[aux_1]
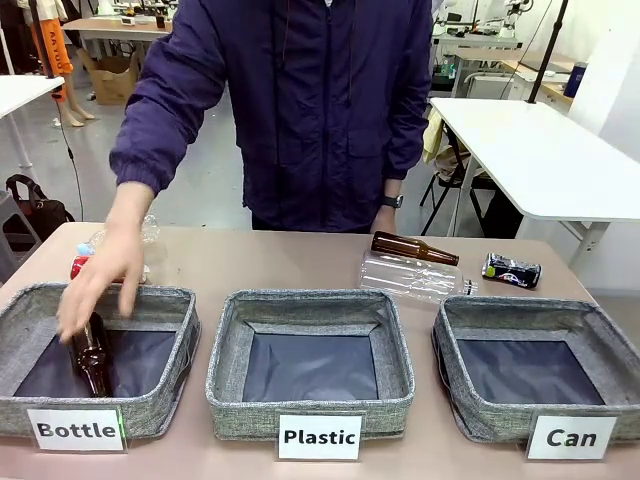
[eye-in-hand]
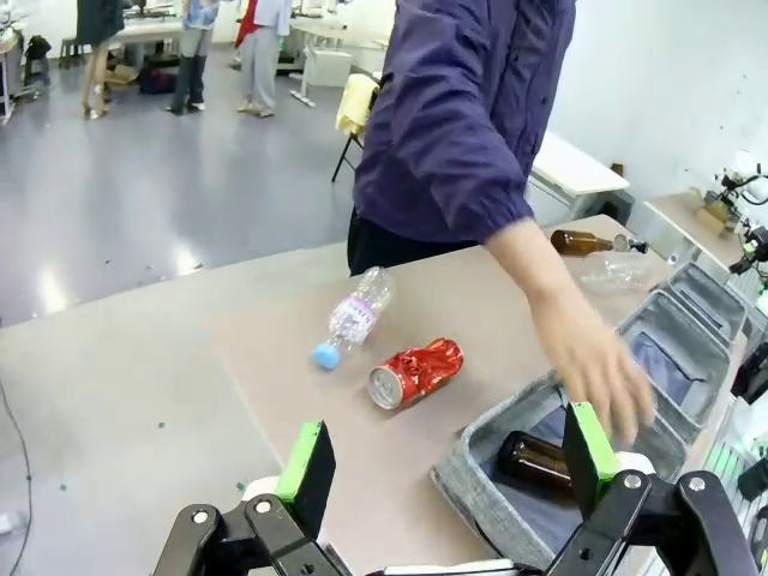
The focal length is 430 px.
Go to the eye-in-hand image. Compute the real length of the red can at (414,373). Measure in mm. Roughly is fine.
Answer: ~133 millimetres
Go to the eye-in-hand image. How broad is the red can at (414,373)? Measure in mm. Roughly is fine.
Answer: ~60 millimetres
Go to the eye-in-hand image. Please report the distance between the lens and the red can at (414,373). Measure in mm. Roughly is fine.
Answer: ~507 millimetres
